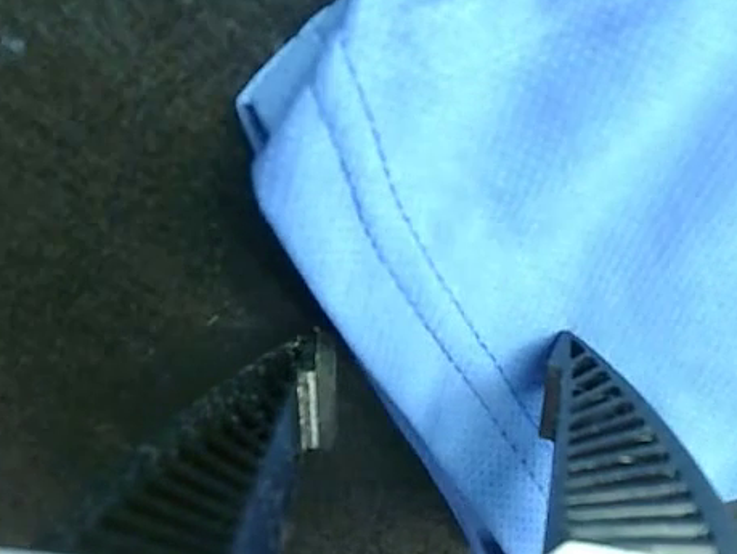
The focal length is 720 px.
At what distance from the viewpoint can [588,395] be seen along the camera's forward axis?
0.354ft

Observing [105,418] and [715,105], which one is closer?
[715,105]

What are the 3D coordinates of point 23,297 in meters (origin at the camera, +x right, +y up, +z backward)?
(-0.061, -0.004, -0.130)

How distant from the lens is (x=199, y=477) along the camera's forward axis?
94 millimetres

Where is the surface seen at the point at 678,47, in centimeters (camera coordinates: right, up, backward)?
(4.6, 3.4, -10.6)

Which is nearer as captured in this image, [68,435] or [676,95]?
[676,95]

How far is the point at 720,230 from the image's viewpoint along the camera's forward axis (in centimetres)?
11.9

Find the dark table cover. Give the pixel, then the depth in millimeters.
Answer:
[40,105], 114 millimeters

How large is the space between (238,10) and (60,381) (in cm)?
7.8

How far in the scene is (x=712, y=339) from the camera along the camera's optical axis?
0.129 metres

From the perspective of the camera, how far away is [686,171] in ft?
0.380

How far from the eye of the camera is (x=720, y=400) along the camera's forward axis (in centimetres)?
13.4

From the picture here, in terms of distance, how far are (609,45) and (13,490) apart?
141 millimetres

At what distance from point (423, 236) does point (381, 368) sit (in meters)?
0.025

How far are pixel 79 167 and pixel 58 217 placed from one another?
1.0 centimetres

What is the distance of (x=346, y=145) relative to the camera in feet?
0.373

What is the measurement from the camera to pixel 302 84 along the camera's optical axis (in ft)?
0.363
